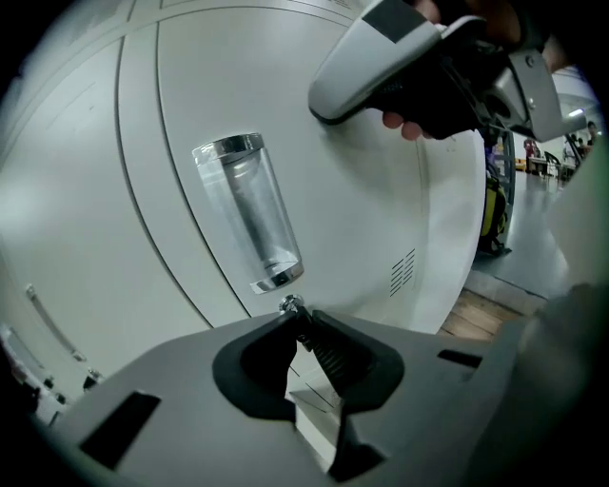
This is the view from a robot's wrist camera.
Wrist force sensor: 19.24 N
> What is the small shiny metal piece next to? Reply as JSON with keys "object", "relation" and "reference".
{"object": "small shiny metal piece", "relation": "next to", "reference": "black gripper tips"}
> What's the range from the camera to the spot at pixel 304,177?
10.5 cm
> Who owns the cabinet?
Can't tell from the photo.
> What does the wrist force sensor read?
The wrist force sensor reads 19.24 N.
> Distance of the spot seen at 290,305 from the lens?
12.8 cm
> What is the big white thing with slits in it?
It looks like a cabinet door with vent slots.
